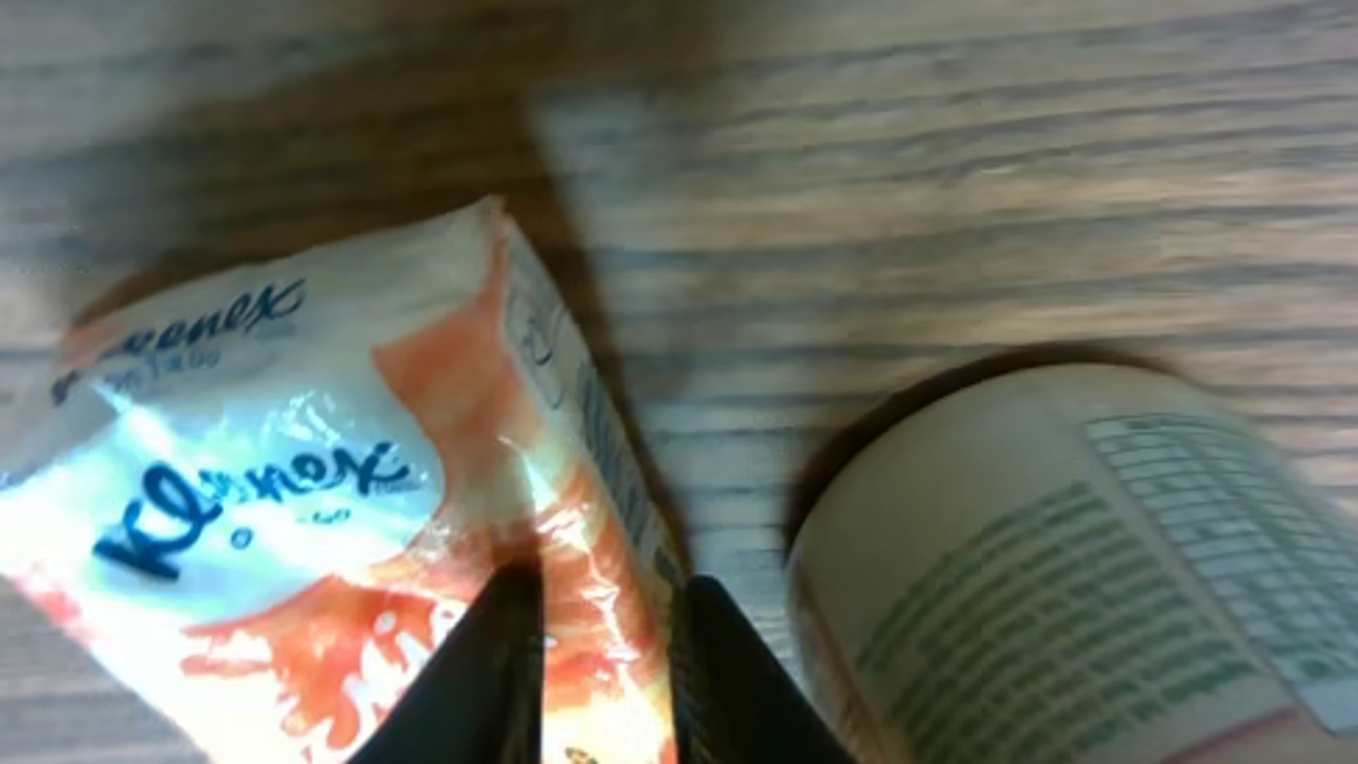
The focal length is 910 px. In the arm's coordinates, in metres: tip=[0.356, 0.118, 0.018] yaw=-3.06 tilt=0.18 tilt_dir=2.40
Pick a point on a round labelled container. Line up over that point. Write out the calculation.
Round labelled container: pixel (1105, 614)
Spot straight below the gripper: (615, 618)
Error right in the image ≈ 0.042 m
Error up in the image ≈ 0.013 m
Image right, in the arm's axes = (cos(yaw), sin(yaw)) = (cos(-3.06), sin(-3.06)) = (-0.997, -0.082)
Image up, in the arm's axes = (-sin(yaw), cos(yaw)) = (0.082, -0.997)
Move = error right × image right + error up × image up = 0.042 × (-0.997, -0.082) + 0.013 × (0.082, -0.997) = (-0.041, -0.016) m
New position = tip + move = (0.356, 0.118) + (-0.041, -0.016) = (0.315, 0.102) m
Distance to move = √((-0.041)² + (-0.016)²) = 0.044 m
Lined up before the move (within 0.02 m)? 0.044 ≥ 0.02, so no
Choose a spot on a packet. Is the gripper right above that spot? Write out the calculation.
Packet: pixel (310, 439)
Spot straight below the gripper: (615, 618)
Error right in the image ≈ -0.027 m
Error up in the image ≈ 0.025 m
Image right, in the arm's axes = (cos(yaw), sin(yaw)) = (cos(-3.06), sin(-3.06)) = (-0.997, -0.082)
Image up, in the arm's axes = (-sin(yaw), cos(yaw)) = (0.082, -0.997)
Move = error right × image right + error up × image up = -0.027 × (-0.997, -0.082) + 0.025 × (0.082, -0.997) = (0.029, -0.023) m
New position = tip + move = (0.356, 0.118) + (0.029, -0.023) = (0.385, 0.095) m
Distance to move = √(0.029² + (-0.023)²) = 0.037 m
Lined up (within 0.02 m)? 0.037 ≥ 0.02, so no
